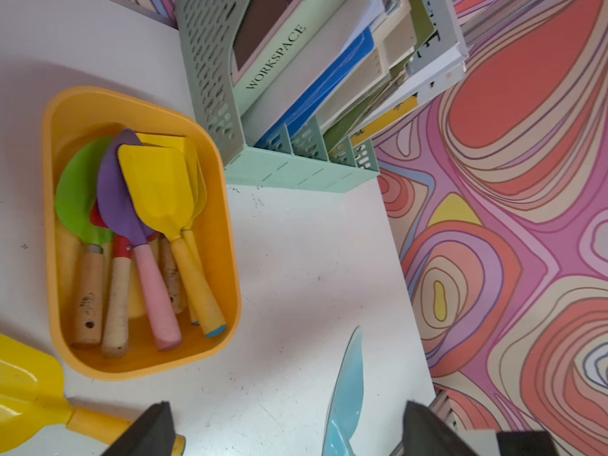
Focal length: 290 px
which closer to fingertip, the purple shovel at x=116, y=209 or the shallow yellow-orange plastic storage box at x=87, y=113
the purple shovel

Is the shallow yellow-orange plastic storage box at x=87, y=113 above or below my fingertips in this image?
above

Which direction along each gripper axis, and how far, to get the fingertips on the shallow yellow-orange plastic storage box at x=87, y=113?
left: 0.189 m, up: 0.075 m and forward: 0.245 m

